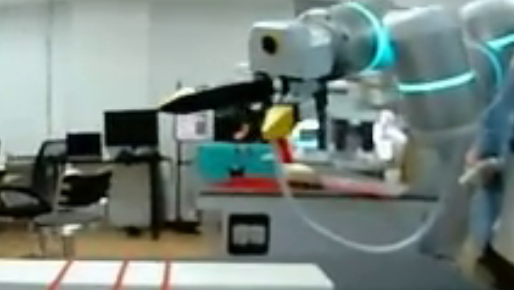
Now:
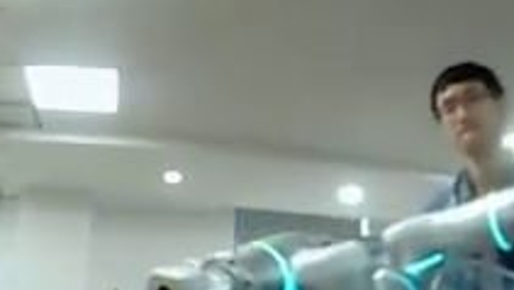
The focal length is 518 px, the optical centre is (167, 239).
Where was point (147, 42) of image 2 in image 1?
out of view
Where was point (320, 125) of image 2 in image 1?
out of view
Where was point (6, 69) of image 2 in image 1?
out of view
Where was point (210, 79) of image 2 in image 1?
out of view
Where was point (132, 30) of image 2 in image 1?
out of view
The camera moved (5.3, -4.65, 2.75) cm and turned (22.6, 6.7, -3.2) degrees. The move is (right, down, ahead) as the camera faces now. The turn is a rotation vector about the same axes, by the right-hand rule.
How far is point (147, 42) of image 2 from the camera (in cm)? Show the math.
Match in image 1: out of view, so can't triangulate
Depth by eye ≈ 281.0 cm
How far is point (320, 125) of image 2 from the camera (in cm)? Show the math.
Match in image 1: out of view, so can't triangulate
Depth by eye ≈ 379.2 cm
